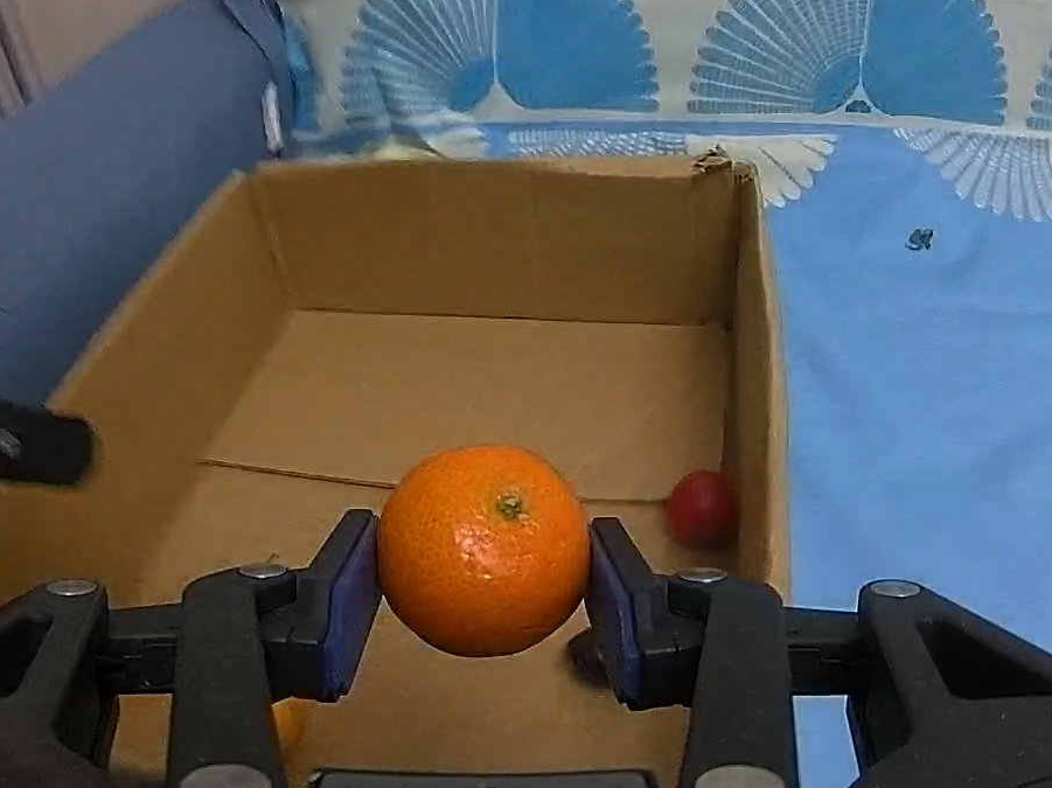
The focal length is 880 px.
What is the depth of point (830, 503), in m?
0.40
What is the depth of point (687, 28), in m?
0.67
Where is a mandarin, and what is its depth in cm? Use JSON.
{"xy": [483, 549], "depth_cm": 11.7}
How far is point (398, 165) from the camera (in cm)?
46.8
